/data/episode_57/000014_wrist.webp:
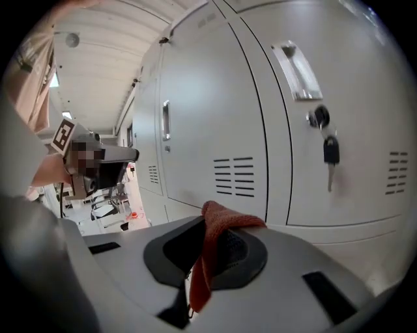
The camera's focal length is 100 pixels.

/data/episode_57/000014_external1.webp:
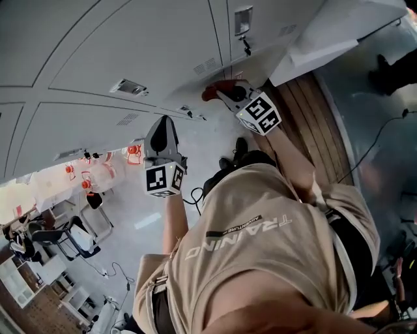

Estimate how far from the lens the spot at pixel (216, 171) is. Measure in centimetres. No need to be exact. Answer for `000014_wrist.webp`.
17 centimetres
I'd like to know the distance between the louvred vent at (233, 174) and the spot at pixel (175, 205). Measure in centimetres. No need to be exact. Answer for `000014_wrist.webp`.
20 centimetres
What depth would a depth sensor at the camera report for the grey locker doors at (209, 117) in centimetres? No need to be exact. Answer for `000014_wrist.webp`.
16 centimetres
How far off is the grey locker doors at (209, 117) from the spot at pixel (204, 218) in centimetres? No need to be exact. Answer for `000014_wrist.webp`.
16 centimetres
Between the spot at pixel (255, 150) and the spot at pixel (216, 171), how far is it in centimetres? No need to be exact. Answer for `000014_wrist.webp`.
7 centimetres
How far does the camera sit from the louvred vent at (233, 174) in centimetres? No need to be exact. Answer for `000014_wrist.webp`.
15 centimetres
